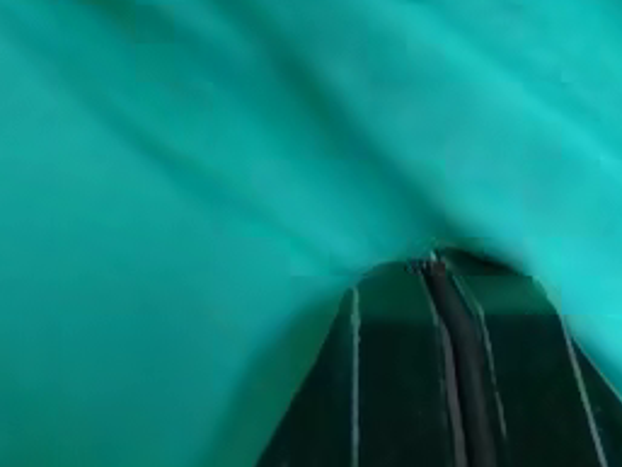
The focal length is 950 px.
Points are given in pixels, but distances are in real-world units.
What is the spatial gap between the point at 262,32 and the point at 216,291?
2.6 centimetres

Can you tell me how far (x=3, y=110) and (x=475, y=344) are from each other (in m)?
0.053

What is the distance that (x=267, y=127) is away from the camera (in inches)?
3.72

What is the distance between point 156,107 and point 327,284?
0.081ft

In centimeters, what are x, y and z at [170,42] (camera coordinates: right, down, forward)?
(-1.4, -1.9, 9.6)

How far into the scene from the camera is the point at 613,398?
6.9 cm

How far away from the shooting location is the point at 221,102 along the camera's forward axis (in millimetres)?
95

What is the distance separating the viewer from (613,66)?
0.092 metres

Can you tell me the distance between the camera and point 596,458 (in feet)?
0.211

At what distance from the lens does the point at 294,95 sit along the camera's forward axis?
9.4 centimetres

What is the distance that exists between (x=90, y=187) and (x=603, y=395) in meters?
0.053

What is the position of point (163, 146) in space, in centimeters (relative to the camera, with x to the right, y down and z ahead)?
(-1.5, -0.8, 9.6)

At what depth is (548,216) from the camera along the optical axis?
8.9 cm

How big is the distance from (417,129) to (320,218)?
0.042ft

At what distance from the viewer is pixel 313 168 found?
94mm

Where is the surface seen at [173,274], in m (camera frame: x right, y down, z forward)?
(-0.013, 0.004, 0.094)

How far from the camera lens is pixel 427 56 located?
9.2 centimetres
